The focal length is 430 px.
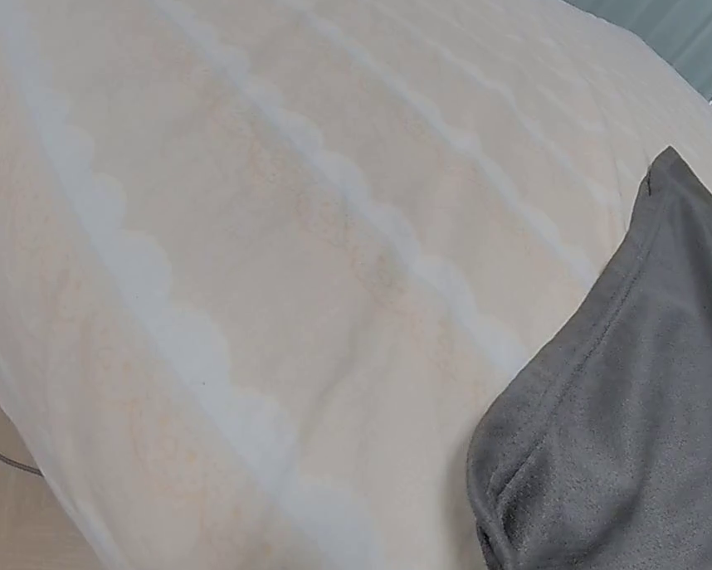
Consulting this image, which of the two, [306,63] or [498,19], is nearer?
[306,63]

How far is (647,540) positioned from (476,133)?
200 mm

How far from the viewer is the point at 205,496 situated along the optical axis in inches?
3.64

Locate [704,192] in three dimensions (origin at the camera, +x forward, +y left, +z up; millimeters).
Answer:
(269, -268, 89)

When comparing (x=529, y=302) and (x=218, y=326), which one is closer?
(x=218, y=326)

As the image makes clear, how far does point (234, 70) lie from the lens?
18.4 cm

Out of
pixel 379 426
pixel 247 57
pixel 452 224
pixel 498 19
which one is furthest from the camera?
pixel 498 19

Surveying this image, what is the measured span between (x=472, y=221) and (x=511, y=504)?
0.110 m

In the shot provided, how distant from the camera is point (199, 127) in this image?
0.515ft

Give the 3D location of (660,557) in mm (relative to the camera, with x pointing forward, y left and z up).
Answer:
(91, -90, -84)

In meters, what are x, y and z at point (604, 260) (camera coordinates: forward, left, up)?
(0.182, -0.115, 0.015)

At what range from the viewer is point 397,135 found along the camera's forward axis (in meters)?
0.189

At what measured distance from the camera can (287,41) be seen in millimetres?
215

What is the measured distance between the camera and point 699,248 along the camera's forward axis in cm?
20.7

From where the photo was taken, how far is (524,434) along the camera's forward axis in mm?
107

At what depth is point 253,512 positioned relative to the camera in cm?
9.1

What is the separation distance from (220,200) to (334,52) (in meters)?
0.128

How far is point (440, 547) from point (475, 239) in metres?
0.112

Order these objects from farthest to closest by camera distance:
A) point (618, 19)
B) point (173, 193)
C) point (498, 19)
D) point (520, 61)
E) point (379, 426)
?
point (618, 19) > point (498, 19) > point (520, 61) > point (173, 193) > point (379, 426)

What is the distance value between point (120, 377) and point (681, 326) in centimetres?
21.8

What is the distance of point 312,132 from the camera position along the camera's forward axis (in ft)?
0.566

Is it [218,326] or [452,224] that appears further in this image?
[452,224]

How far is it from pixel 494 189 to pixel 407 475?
0.136 meters
